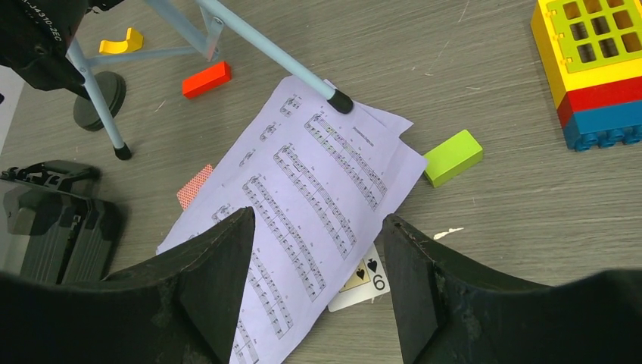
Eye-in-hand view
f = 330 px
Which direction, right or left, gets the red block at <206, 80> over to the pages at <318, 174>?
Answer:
right
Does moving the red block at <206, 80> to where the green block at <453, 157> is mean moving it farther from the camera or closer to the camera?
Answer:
closer
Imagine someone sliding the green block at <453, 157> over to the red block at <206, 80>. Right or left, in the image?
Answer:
left
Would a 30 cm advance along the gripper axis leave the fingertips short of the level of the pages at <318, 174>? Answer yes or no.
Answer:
no
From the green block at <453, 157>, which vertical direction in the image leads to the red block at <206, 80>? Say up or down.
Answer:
up
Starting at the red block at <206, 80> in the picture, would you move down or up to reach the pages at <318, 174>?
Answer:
down
